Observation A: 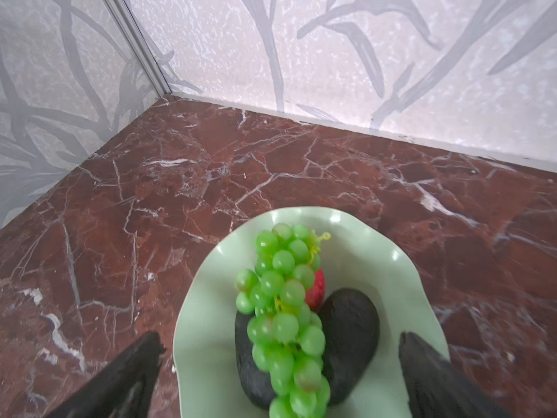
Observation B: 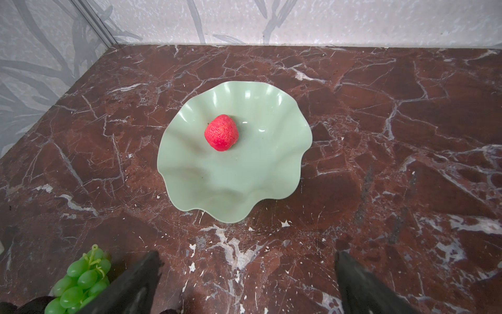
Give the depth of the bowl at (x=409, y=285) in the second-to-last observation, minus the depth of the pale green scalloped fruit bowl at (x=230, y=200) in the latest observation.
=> -3.7 cm.
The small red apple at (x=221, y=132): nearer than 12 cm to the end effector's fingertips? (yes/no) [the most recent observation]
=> No.
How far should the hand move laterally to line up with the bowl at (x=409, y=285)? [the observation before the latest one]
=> 12.1 cm to the right.
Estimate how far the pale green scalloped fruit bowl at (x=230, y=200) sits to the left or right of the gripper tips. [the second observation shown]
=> 1.8 cm to the left.
